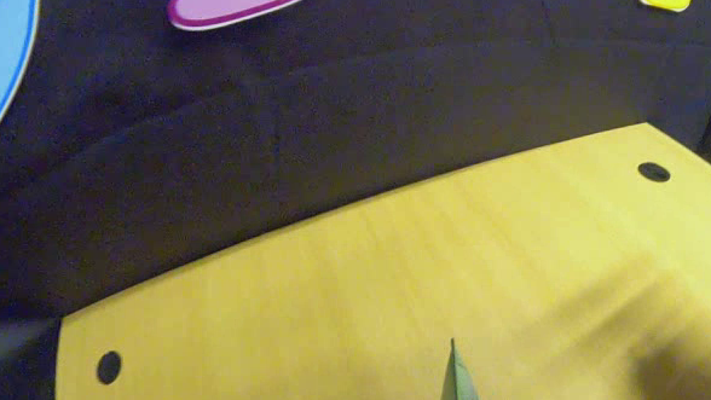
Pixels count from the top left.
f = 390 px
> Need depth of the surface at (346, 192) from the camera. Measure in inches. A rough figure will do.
~20 inches.
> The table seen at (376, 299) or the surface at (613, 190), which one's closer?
The table seen at (376, 299).
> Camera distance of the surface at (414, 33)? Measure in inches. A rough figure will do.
~14 inches.
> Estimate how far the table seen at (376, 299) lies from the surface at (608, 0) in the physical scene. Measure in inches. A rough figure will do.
~20 inches.
